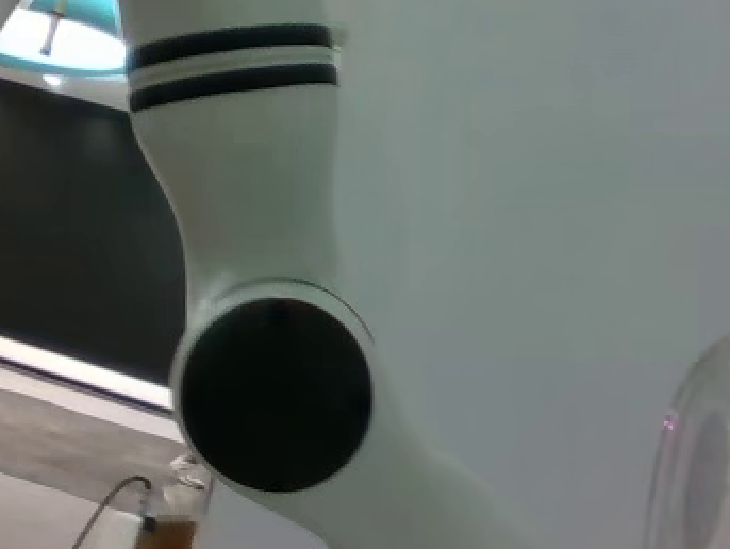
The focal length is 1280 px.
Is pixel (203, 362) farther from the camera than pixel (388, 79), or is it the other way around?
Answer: Pixel (388, 79).
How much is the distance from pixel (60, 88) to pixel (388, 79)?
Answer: 4297 millimeters.
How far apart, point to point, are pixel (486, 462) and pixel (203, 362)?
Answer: 443 millimeters.
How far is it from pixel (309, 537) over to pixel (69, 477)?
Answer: 3890 millimeters.
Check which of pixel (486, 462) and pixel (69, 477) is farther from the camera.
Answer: Pixel (69, 477).
